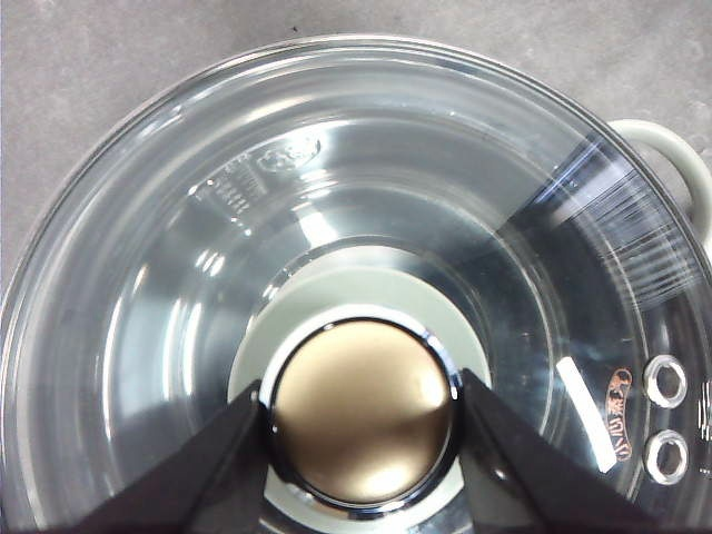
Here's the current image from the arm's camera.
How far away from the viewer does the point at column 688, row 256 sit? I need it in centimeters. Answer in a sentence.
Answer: The point at column 688, row 256 sits 18.6 centimeters from the camera.
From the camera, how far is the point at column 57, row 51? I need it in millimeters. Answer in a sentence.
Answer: The camera sees the point at column 57, row 51 at a depth of 339 millimeters.
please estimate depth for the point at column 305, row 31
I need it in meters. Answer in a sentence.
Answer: The distance between the lens and the point at column 305, row 31 is 0.343 meters.
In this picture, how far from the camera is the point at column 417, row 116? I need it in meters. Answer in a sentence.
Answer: The distance from the camera to the point at column 417, row 116 is 0.209 meters.
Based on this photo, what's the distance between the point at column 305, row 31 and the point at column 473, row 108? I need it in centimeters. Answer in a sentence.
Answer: The actual distance between the point at column 305, row 31 and the point at column 473, row 108 is close to 19.1 centimeters.
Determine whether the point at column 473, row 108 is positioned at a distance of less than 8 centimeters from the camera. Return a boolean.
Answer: False
